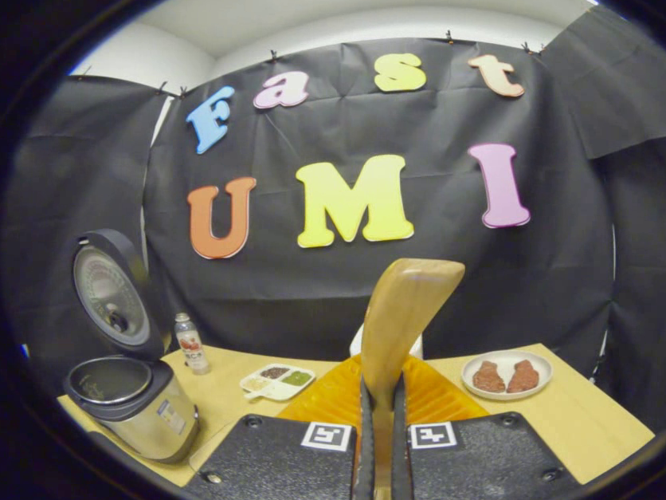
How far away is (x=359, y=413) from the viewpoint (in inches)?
3.02

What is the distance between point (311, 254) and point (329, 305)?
17.7cm

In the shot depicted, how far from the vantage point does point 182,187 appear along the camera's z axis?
88.5 cm

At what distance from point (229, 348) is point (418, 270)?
3.077 ft

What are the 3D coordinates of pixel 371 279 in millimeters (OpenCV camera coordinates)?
(110, 96, 722)

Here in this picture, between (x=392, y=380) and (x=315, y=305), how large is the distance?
670 mm

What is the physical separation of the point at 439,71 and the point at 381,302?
3.516 ft

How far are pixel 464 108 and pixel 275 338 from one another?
3.562 feet

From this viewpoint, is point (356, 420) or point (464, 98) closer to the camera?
point (356, 420)

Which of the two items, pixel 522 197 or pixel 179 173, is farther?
pixel 179 173

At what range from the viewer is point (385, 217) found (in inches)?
28.78

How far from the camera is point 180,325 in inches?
21.82

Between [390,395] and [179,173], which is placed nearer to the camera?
[390,395]

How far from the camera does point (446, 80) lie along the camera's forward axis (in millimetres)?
687

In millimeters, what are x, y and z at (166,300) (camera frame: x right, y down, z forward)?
(-709, 225, 882)

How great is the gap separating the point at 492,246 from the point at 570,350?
57.1 centimetres

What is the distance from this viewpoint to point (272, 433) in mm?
58

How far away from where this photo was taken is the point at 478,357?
0.479 meters

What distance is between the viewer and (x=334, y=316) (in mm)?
736

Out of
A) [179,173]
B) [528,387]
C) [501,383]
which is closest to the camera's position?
[528,387]

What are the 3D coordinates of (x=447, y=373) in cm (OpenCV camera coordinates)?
(25.0, 32.5, 47.9)

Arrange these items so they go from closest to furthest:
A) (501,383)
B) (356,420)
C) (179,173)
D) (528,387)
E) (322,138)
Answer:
(356,420)
(528,387)
(501,383)
(322,138)
(179,173)

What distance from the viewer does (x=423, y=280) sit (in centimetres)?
8.6
